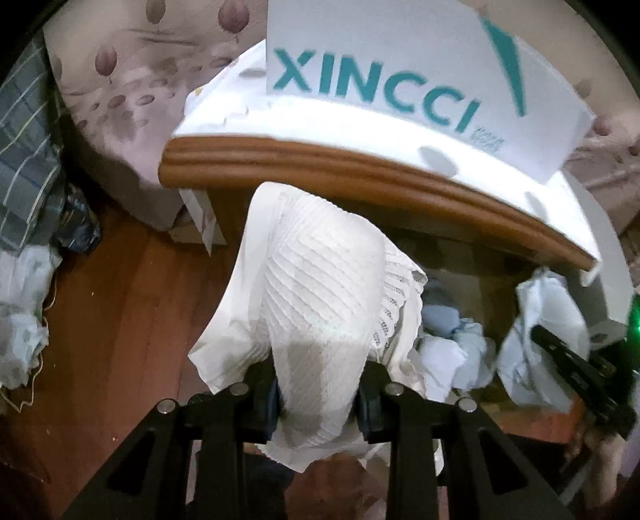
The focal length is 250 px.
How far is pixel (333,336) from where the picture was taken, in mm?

Roughly 84 millimetres from the viewpoint.

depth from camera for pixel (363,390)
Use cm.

It's about 8.4 centimetres away.

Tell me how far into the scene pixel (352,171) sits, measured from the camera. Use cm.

Looks like 12.6 centimetres.

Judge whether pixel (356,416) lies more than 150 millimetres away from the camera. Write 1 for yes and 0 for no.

0

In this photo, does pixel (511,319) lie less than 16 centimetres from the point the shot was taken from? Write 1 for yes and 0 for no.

0

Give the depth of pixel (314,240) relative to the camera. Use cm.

I'd estimate 8.7 centimetres.

